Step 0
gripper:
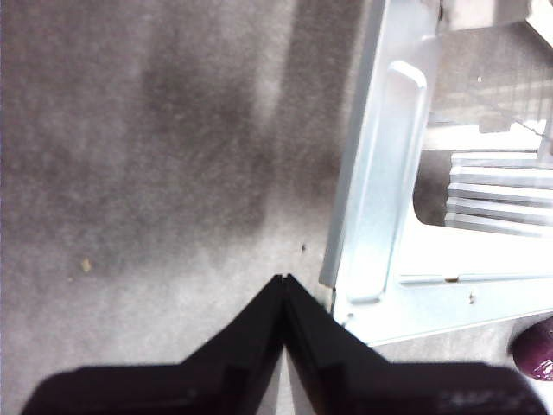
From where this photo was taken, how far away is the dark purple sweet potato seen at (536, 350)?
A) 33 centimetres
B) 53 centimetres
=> A)
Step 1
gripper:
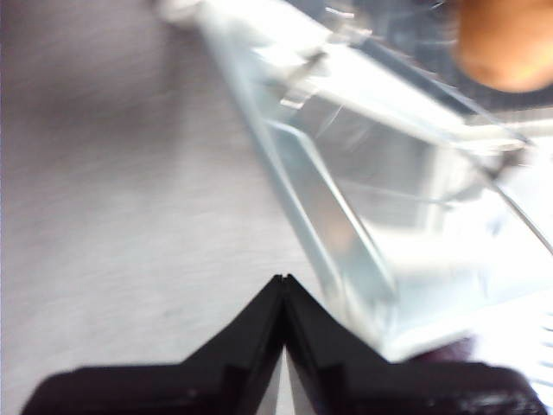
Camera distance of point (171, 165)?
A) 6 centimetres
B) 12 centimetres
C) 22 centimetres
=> C)
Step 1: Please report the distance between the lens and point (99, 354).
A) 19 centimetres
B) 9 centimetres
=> A)
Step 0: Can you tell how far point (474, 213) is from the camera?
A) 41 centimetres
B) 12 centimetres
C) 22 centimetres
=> C)
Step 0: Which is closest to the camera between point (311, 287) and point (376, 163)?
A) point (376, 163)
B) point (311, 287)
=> A)
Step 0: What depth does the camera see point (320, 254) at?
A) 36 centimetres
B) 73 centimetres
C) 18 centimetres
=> C)
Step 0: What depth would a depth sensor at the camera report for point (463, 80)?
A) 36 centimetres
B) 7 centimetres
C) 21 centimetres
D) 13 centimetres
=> C)
